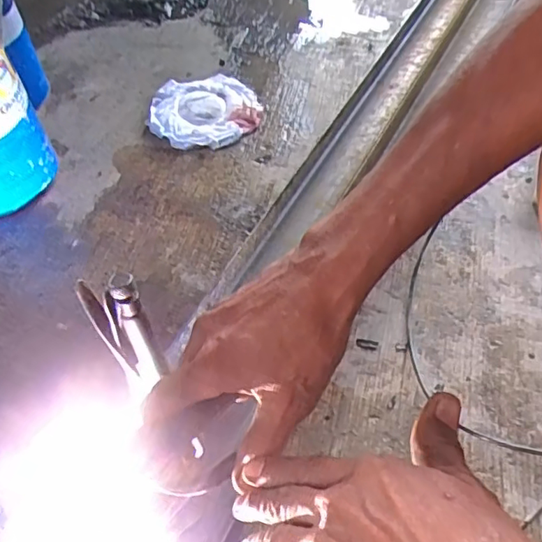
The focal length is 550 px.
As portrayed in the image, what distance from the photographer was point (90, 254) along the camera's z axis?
2.360 feet

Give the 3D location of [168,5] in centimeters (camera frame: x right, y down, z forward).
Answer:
(-20.8, -54.1, 112.1)

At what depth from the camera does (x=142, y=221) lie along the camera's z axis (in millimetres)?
747

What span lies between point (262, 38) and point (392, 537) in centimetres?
96.0

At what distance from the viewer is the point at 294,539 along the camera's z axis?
0.254m

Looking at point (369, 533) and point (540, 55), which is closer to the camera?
point (369, 533)

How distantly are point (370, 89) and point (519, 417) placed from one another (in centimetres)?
53.7

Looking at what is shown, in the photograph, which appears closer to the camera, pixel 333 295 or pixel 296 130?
pixel 333 295

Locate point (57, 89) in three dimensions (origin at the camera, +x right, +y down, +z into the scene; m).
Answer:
(-0.365, -0.310, 0.942)

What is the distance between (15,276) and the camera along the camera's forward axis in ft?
2.291

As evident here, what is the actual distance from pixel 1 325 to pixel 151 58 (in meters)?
0.565

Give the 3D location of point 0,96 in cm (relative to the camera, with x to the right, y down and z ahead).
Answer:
(-32.6, -21.0, 66.3)

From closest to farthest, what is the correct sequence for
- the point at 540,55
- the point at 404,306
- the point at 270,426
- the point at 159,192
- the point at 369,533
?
the point at 369,533, the point at 540,55, the point at 270,426, the point at 404,306, the point at 159,192

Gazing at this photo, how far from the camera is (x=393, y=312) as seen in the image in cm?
64.0

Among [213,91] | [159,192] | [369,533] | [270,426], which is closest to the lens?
[369,533]

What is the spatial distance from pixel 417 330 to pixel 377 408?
4.21 inches

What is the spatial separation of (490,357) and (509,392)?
0.042 m

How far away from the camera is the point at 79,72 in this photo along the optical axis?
0.971 meters

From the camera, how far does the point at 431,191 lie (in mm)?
290

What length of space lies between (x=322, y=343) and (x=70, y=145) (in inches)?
26.75

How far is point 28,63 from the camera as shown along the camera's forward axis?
87.3 cm

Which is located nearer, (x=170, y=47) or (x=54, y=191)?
(x=54, y=191)

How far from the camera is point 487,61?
28.7 cm
